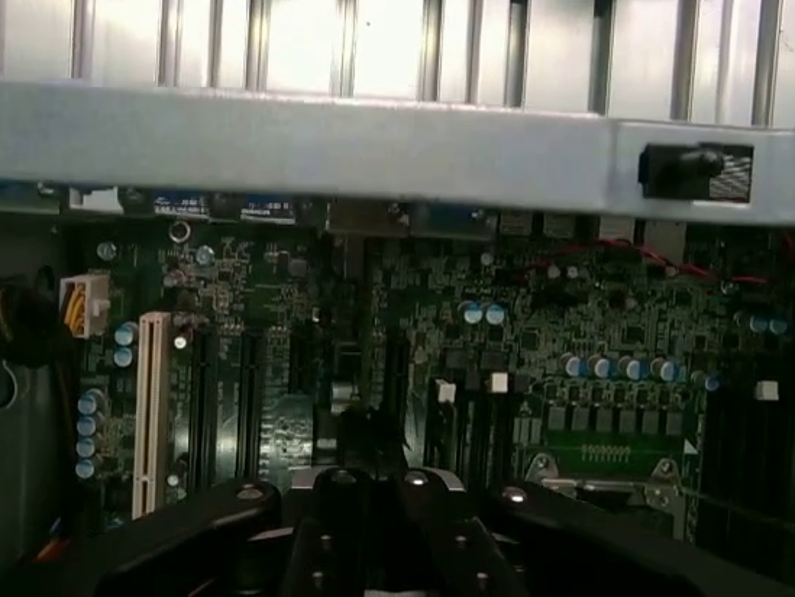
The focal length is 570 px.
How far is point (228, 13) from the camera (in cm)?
25.6
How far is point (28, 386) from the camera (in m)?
0.213
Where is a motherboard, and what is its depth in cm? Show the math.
Position in the image: (552, 351)
Edges: (83, 363), (756, 380)
Size in pixels = sqrt((756 - 83)**2 + (380 - 363)**2) = 673 px
Actual size ~ 29.2 cm
Depth = focal length * actual size / size in pixels = 570 * 29.2 / 673 = 24.7 cm
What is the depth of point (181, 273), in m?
0.242
